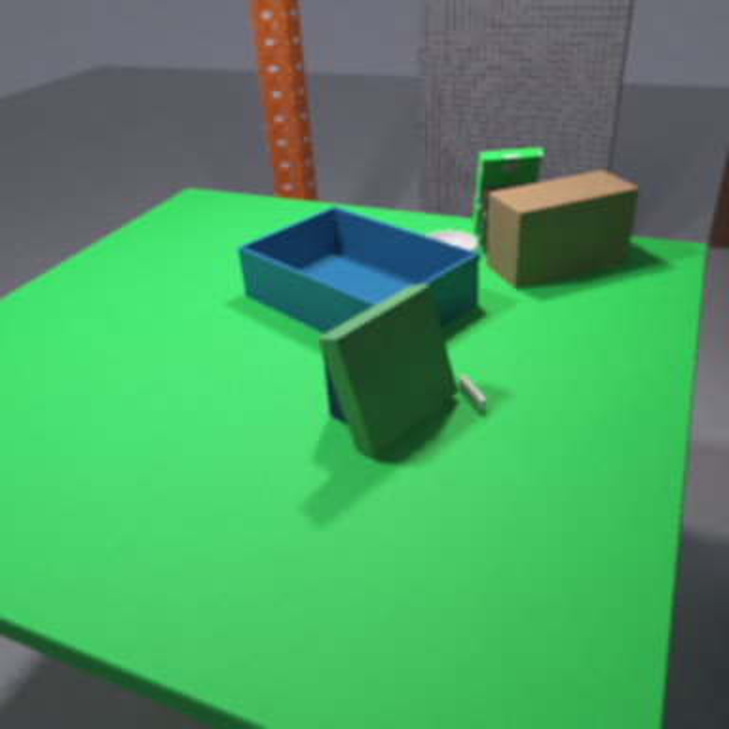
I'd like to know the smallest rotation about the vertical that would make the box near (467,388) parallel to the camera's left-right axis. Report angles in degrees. 69
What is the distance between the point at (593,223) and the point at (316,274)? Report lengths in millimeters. 390
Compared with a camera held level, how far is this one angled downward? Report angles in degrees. 34
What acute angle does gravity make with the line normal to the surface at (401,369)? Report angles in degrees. 71
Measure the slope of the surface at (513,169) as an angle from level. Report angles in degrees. 73
